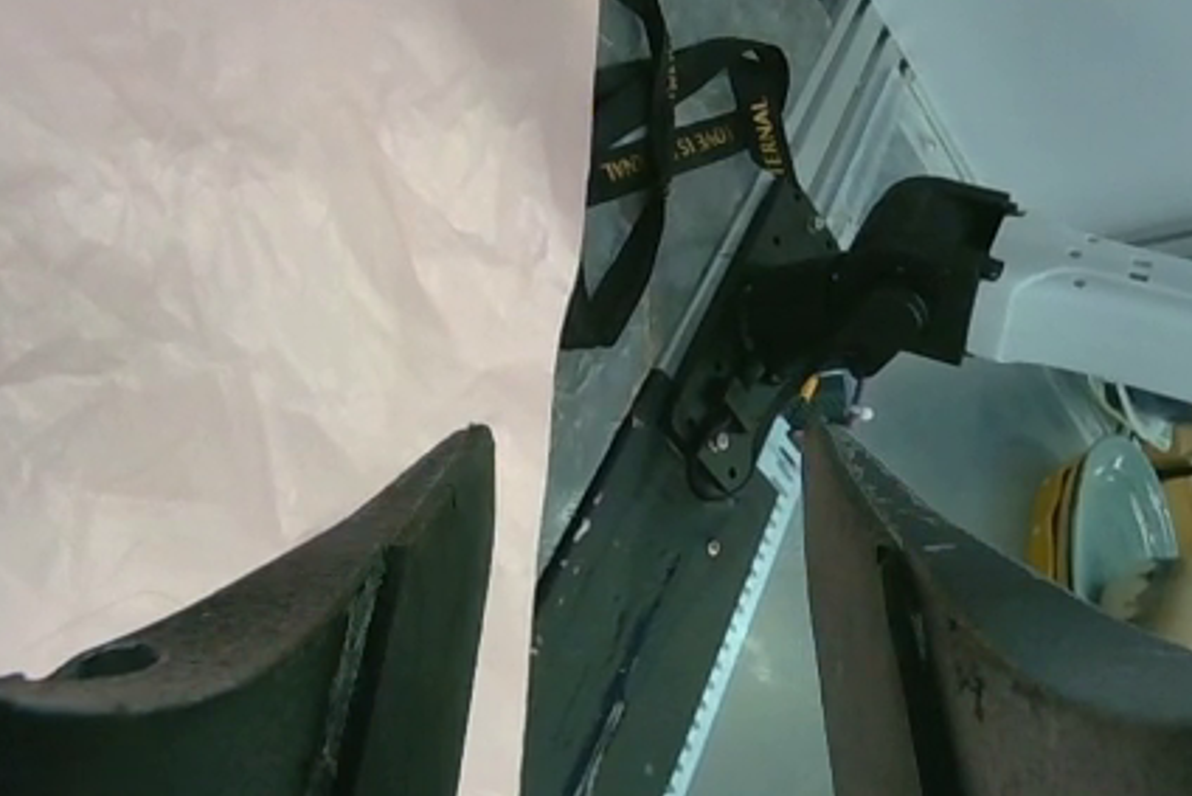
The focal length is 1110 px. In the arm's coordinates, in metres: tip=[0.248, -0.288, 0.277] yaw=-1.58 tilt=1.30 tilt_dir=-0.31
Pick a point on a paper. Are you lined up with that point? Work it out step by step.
Paper: pixel (164, 181)
Spot straight below the gripper: (2, 541)
Gap right in the picture ≈ 0.032 m
Gap up in the picture ≈ 0.123 m
Picture right, in the arm's axes = (cos(yaw), sin(yaw)) = (cos(-1.58), sin(-1.58)) = (-0.009, -1.000)
Picture up, in the arm's axes = (-sin(yaw), cos(yaw)) = (1.000, -0.009)
Move = gap right × picture right + gap up × picture up = 0.032 × (-0.009, -1.000) + 0.123 × (1.000, -0.009) = (0.123, -0.033) m
Target = tip + move = (0.248, -0.288) + (0.123, -0.033) = (0.371, -0.321) m
Distance to move = √(0.123² + (-0.033)²) = 0.127 m
Lined up (within 0.02 m)? 0.127 ≥ 0.02, so no
